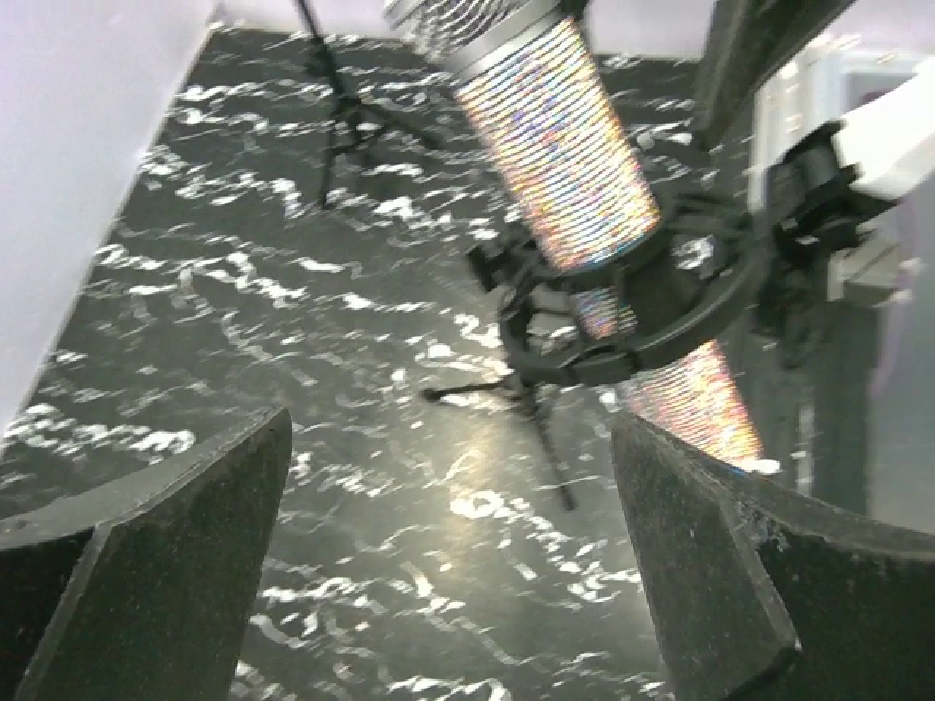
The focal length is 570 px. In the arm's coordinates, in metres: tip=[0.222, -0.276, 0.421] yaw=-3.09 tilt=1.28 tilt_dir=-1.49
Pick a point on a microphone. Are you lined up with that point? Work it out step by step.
Microphone: at (531, 94)
Where the gripper would land if it went straight down: (498, 548)
Gap right in the picture ≈ 0.025 m
Gap up in the picture ≈ 0.095 m
Picture right, in the arm's axes = (cos(yaw), sin(yaw)) = (cos(-3.09), sin(-3.09)) = (-0.999, -0.052)
Picture up, in the arm's axes = (-sin(yaw), cos(yaw)) = (0.052, -0.999)
Move = gap right × picture right + gap up × picture up = 0.025 × (-0.999, -0.052) + 0.095 × (0.052, -0.999) = (-0.020, -0.096) m
New position = tip + move = (0.222, -0.276) + (-0.020, -0.096) = (0.202, -0.372) m
Length of the move = √((-0.020)² + (-0.096)²) = 0.098 m
Lined up (within 0.02 m)? 0.098 ≥ 0.02, so no
